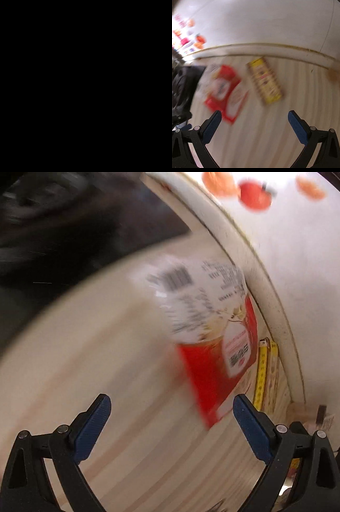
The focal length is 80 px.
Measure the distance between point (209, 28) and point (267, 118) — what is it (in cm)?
39.2

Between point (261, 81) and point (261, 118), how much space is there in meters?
0.109

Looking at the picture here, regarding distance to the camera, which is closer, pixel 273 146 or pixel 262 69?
pixel 273 146

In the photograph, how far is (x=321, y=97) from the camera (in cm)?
19.6

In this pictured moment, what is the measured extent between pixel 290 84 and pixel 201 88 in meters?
0.380

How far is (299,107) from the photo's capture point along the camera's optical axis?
0.674ft

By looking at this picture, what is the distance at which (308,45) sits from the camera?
208 mm

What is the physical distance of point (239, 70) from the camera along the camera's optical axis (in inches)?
11.92

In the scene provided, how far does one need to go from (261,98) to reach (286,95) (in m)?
0.077

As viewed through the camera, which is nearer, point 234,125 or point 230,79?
point 234,125

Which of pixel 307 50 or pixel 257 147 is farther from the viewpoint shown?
pixel 307 50

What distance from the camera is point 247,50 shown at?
29.8cm

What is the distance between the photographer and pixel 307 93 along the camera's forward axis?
0.214m

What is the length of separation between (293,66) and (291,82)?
0.065 m

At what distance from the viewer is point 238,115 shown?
0.231 m

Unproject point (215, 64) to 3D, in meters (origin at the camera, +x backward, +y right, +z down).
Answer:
(-0.360, -0.200, -0.103)

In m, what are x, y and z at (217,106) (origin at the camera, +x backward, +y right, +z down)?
(-0.241, -0.130, 0.074)

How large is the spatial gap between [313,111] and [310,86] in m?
0.080

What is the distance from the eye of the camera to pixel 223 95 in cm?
24.6

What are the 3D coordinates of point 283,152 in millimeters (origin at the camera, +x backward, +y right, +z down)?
(-161, 80, 195)

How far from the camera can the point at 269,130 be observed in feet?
0.651
